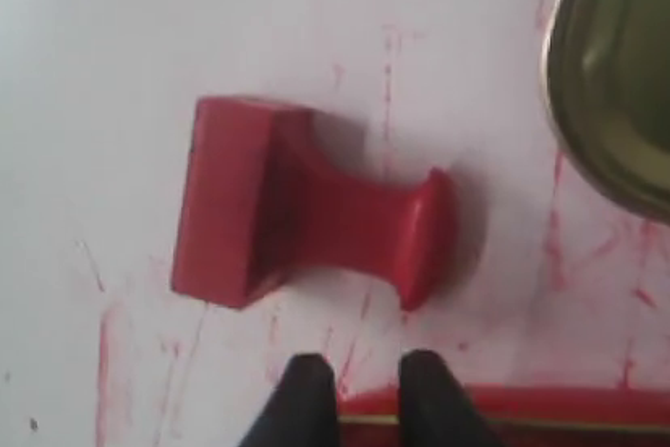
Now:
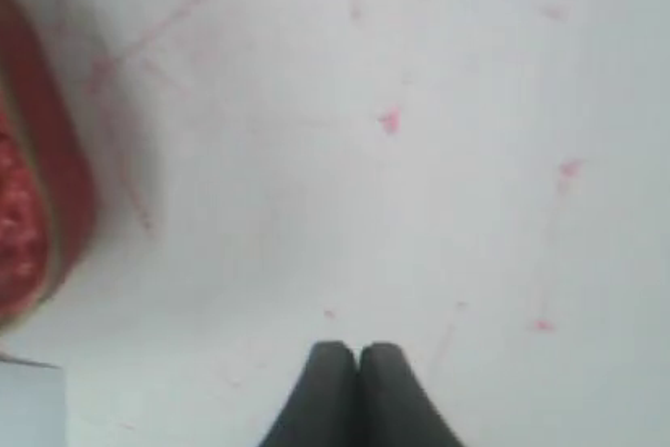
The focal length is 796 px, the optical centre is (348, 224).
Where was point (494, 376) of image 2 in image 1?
out of view
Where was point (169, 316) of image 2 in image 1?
out of view
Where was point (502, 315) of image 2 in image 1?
out of view
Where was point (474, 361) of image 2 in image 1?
out of view
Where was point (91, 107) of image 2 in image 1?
out of view
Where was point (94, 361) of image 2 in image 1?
out of view
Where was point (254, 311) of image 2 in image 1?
out of view
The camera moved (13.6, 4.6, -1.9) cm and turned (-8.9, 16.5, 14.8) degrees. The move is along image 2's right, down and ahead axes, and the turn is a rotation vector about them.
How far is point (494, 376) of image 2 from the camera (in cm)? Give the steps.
Match in image 1: out of view, so can't triangulate
Depth ≈ 18.9 cm
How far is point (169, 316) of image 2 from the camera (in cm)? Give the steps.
Match in image 1: out of view, so can't triangulate
Depth ≈ 19.3 cm
